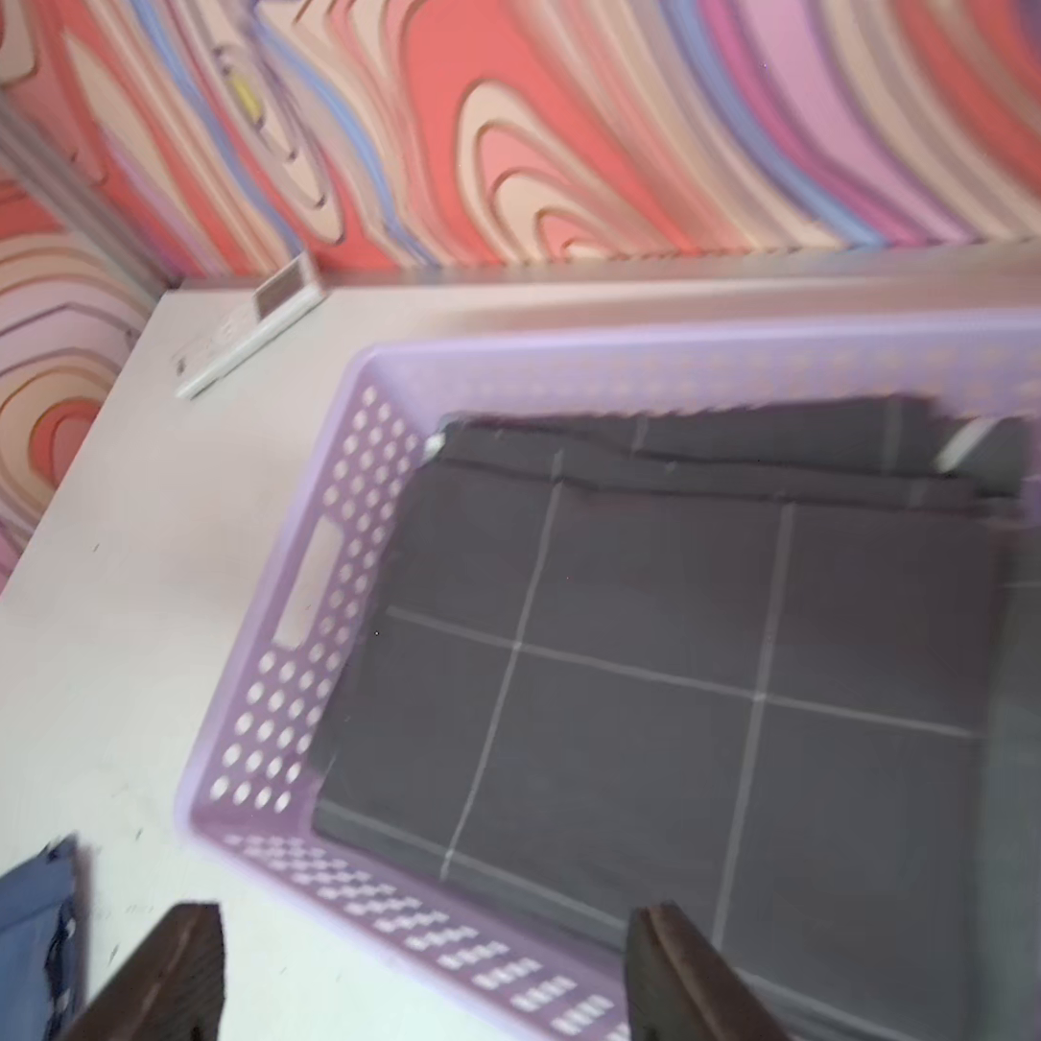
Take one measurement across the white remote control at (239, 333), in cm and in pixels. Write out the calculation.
Real size ~ 15.4 cm
Edges: (177, 382), (316, 273)
Size in pixels = sqrt((316 - 177)**2 + (382 - 273)**2) = 177 px
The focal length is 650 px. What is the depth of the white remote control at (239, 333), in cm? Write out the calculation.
Distance from the camera = focal length * real size / size in pixels = 650 * 15.4 / 177 = 56.6 cm
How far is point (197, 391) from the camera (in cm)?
57.3
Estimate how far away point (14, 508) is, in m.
0.660
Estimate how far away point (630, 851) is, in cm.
23.7
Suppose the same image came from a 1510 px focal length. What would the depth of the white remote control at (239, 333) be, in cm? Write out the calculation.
Distance from the camera = focal length * real size / size in pixels = 1510 * 15.4 / 177 = 131.4 cm
